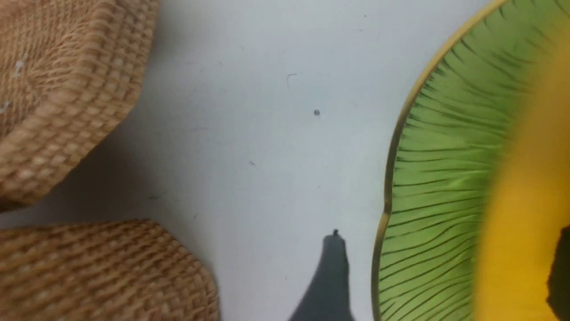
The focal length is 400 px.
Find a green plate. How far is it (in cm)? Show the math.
Pixel: (462, 108)
Edge pixels: (393, 134), (495, 167)
Size in pixels = √((495 - 393)² + (167 - 134)²) = 107 px
Real size ≈ 4.6 cm
Depth = focal length · real size / size in pixels = 400 · 4.6 / 107 = 17.2 cm
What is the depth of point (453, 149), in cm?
16.6
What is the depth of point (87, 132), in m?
0.172
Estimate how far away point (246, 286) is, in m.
0.236
